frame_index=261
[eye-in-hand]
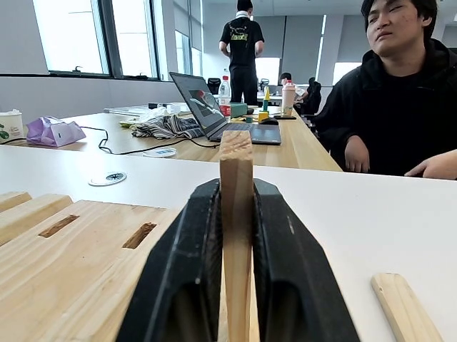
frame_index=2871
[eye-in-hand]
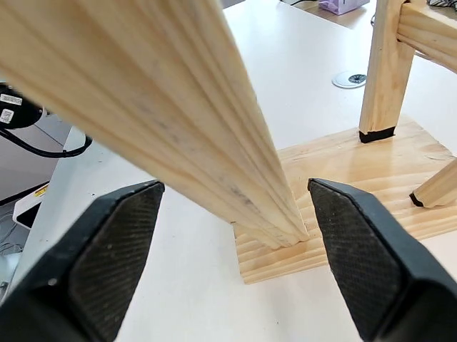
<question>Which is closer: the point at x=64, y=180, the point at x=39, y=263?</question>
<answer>The point at x=39, y=263</answer>
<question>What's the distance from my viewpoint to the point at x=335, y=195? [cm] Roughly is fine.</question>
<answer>8 cm</answer>
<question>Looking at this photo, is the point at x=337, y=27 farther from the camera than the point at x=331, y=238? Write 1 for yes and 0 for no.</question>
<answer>1</answer>
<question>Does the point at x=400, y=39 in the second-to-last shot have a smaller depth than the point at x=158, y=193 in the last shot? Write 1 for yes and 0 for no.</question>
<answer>0</answer>
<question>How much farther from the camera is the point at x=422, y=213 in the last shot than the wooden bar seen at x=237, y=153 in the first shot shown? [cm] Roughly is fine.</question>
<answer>11 cm</answer>
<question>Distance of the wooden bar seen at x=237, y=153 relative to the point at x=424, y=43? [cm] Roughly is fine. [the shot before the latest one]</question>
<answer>98 cm</answer>
